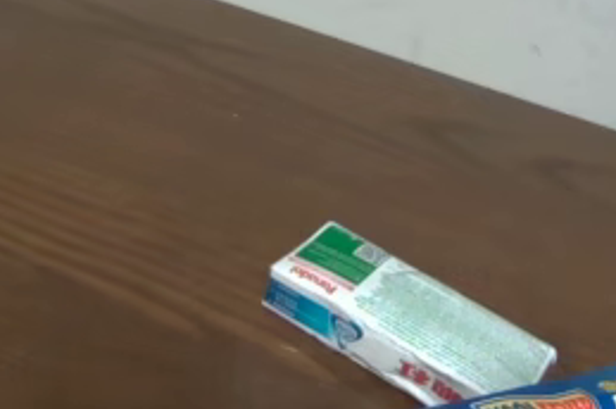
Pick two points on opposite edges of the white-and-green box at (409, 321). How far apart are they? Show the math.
Real size ≈ 5.0 cm
Endpoints: (380, 373), (434, 278)
Size in the image = √((434 − 380)² + (373 − 278)²) = 109 px
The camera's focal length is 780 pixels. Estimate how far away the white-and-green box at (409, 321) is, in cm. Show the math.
Distance = focal length × real size ÷ size in the image = 780 × 5.0 ÷ 109 = 35.8 cm
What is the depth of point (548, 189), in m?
0.51
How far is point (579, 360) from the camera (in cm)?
37.4
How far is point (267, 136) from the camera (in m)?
0.48
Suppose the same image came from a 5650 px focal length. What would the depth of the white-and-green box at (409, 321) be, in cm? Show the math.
Distance = focal length × real size ÷ size in the image = 5650 × 5.0 ÷ 109 = 259.2 cm
